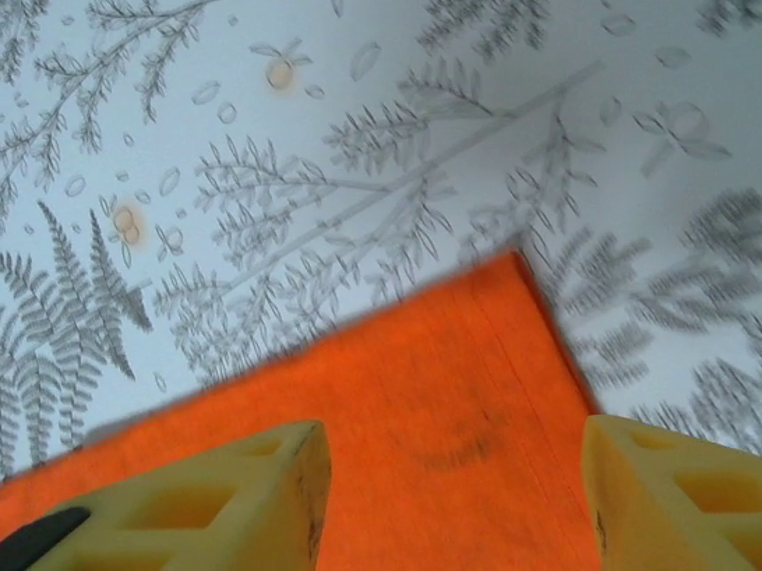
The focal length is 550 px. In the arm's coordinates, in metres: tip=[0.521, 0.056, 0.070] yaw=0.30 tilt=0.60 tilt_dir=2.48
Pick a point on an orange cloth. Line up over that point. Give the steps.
Orange cloth: at (452, 406)
Spot straight below the gripper: (522, 383)
Error right in the image: about -0.019 m
Error up in the image: about -0.008 m
Image right, in the arm's axes = (cos(yaw), sin(yaw)) = (cos(0.30), sin(0.30)) = (0.955, 0.296)
Image up, in the arm's axes = (-sin(yaw), cos(yaw)) = (-0.296, 0.955)
Move = error right * image right + error up * image up = -0.019 * (0.955, 0.296) + (-0.008) * (-0.296, 0.955) = (-0.016, -0.013) m
Goal = tip + move = (0.521, 0.056) + (-0.016, -0.013) = (0.505, 0.043) m
Distance to move = sqrt((-0.016)^2 + (-0.013)^2) = 0.021 m
Already lined up (within 0.02 m)? 0.021 >= 0.02, so no
